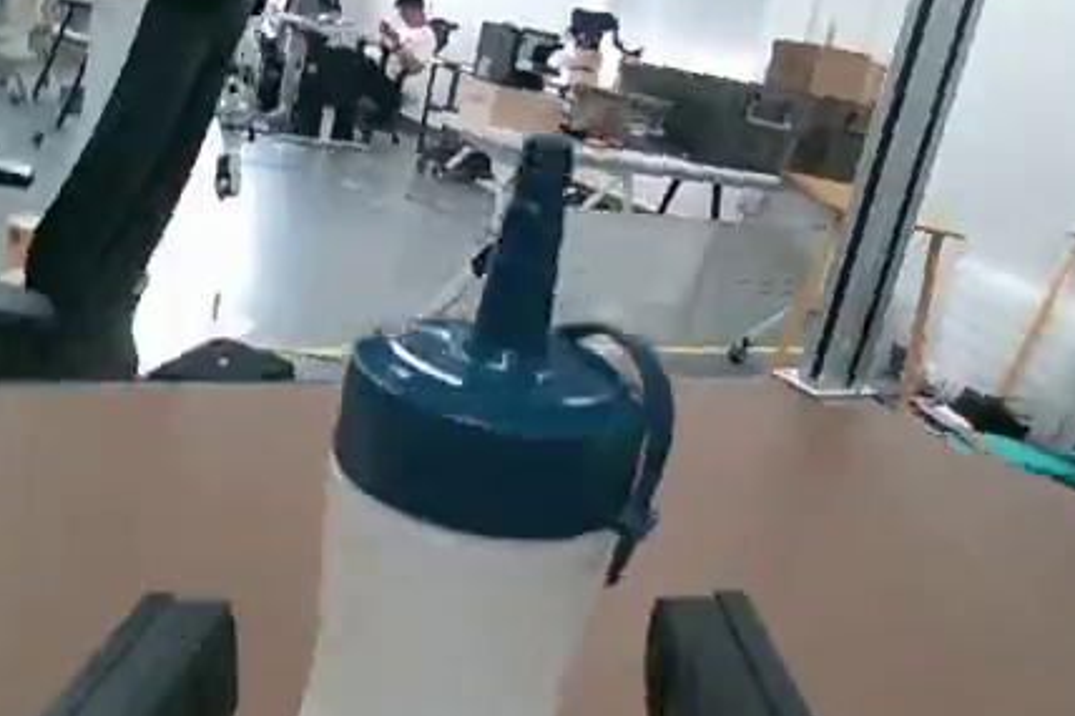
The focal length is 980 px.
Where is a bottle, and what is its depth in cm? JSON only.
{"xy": [498, 458], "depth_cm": 14.7}
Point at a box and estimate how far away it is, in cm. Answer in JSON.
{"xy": [812, 69], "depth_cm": 284.8}
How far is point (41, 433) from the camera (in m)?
0.44
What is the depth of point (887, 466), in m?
0.62
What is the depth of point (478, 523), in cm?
15.0
